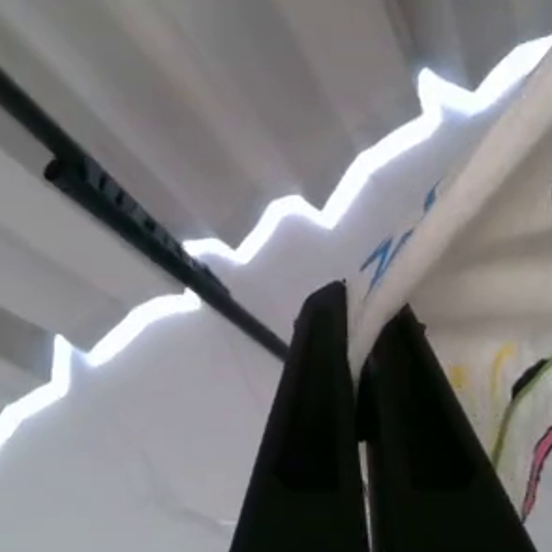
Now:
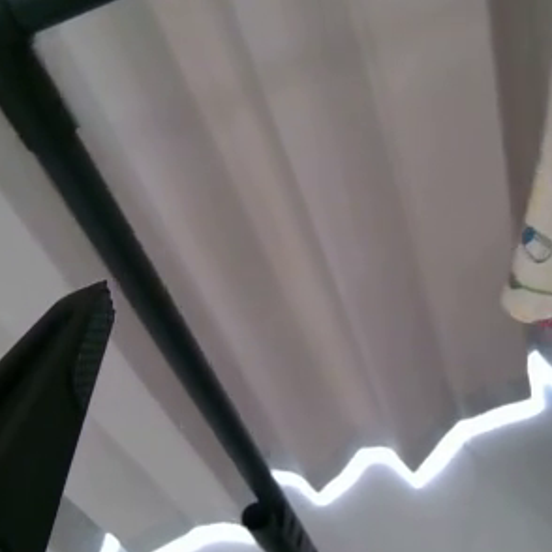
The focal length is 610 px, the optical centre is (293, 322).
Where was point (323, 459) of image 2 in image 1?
[229, 215]
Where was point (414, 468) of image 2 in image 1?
[321, 209]
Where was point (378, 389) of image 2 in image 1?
[265, 133]
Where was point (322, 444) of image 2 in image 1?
[229, 204]
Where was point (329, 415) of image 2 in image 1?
[227, 172]
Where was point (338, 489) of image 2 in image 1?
[255, 245]
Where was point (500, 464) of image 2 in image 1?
[401, 185]
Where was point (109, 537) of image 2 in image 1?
[55, 337]
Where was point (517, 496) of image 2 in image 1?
[419, 209]
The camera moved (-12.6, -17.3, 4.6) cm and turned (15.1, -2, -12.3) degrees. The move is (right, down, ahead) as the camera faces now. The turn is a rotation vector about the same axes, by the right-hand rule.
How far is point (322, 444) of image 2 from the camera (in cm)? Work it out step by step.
Match in image 1: (229, 204)
Lens distortion: small
Corrected for the turn = (229, 204) rotated by (-15.1, 2, 12.3) degrees = (260, 357)
Disparity in y = 357 − 444 = -87 px
Pixels from centre = 357 − 322 = 35 px
Depth = (focal length × move down − pixels from centre × move ahead) / disparity = (610 × (-17.3) − 35 × 4.6) / (-87) = (-10553 − 161) / (-87) = -10714 / (-87) = 123.1 cm
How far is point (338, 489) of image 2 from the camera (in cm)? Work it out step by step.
Match in image 1: (255, 245)
Lens distortion: small
Corrected for the turn = (255, 245) rotated by (-15.1, 2, 12.3) degrees = (276, 401)
Disparity in y = 401 − 489 = -88 px
Pixels from centre = 401 − 322 = 79 px
Depth = (focal length × move down − pixels from centre × move ahead) / disparity = (610 × (-17.3) − 79 × 4.6) / (-88) = (-10553 − 363.4) / (-88) = -10916.4 / (-88) = 124.0 cm
